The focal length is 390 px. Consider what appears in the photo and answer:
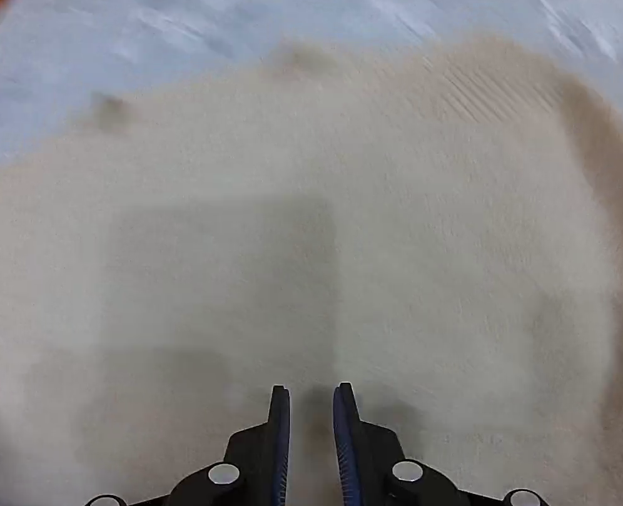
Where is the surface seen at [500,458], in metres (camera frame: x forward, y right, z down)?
(0.115, 0.070, 0.073)

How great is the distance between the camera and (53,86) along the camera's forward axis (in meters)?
0.270

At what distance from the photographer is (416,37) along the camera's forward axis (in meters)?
0.203

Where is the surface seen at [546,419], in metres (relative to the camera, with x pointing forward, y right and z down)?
(0.117, 0.090, 0.060)

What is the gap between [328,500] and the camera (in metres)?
0.121

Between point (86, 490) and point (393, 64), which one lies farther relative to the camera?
point (393, 64)

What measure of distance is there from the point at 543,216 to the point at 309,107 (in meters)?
0.124

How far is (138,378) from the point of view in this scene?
0.496 feet

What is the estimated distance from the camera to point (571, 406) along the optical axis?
0.117 meters

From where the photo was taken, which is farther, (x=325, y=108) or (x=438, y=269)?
(x=325, y=108)

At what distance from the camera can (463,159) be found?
165 mm

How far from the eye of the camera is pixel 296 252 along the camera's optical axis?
0.161 meters

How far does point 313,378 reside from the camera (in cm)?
14.0

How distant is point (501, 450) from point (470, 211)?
97mm

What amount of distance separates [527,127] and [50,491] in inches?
12.07

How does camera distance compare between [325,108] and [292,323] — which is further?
[325,108]

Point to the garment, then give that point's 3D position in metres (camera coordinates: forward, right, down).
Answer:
(303, 234), at (0.163, -0.004, -0.008)

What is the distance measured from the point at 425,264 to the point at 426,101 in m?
0.089
